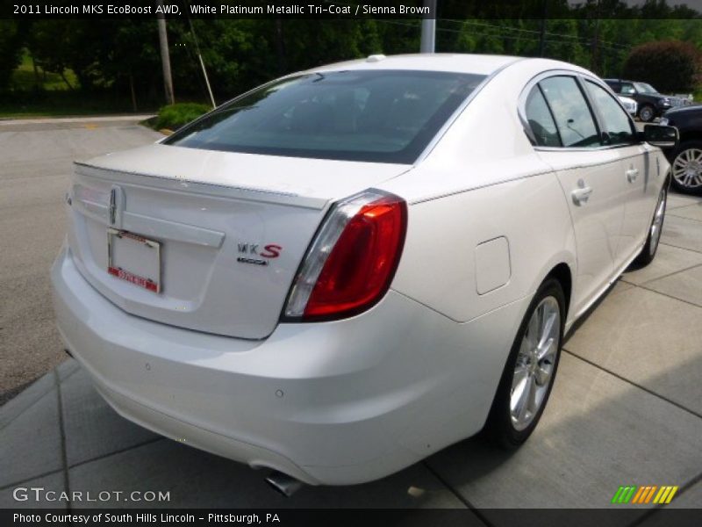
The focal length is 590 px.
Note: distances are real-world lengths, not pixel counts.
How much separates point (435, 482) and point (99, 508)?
4.20 ft

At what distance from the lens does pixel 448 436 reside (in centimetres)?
196

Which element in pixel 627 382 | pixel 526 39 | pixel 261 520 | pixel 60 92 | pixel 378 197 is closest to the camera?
pixel 378 197

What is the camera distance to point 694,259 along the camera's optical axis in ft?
17.2

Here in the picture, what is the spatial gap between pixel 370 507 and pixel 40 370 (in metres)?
2.07

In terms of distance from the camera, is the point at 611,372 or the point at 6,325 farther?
the point at 6,325

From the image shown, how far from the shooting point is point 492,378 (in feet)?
6.77

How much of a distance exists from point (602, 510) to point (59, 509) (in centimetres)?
202

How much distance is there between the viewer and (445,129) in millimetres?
2127

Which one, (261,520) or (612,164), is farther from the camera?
(612,164)

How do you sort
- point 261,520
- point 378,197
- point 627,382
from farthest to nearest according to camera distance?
1. point 627,382
2. point 261,520
3. point 378,197

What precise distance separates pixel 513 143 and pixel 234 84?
118ft

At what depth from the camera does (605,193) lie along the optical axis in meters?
2.99

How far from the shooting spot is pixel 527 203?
2.21 m

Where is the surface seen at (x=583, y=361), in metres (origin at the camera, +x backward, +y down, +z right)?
(-3.27, 0.54, 1.29)

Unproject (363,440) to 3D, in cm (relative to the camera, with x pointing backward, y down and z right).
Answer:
(-168, 50, 4)

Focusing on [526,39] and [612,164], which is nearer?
[612,164]

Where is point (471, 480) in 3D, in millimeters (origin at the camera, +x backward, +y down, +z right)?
(-2322, 852, 475)

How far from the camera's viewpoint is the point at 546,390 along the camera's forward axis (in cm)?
268

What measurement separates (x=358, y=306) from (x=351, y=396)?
0.25 meters

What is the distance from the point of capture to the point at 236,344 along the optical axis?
5.69ft

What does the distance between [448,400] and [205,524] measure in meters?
1.00

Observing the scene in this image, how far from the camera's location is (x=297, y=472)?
1713 millimetres
